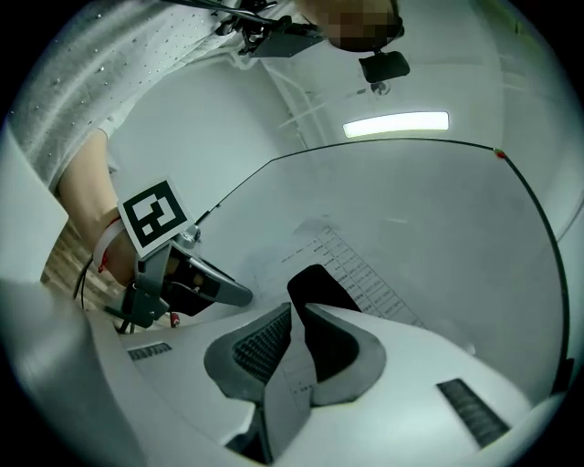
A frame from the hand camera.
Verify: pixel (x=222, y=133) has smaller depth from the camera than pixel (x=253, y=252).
no
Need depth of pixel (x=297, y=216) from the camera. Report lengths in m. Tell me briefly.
About 0.31 metres from the camera.
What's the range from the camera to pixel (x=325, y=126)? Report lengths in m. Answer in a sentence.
The depth is 2.03 metres.
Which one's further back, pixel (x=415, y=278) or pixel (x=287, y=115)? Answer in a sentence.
Pixel (x=287, y=115) lies farther out.
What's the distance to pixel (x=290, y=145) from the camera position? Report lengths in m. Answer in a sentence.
It's about 2.21 metres away.
